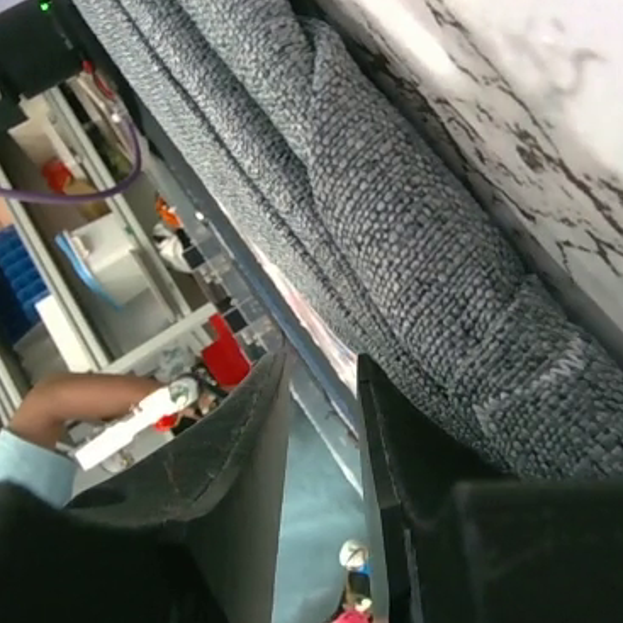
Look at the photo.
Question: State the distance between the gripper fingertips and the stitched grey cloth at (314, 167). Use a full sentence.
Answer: Right now, the stitched grey cloth at (314, 167) is 73 millimeters from the gripper tips.

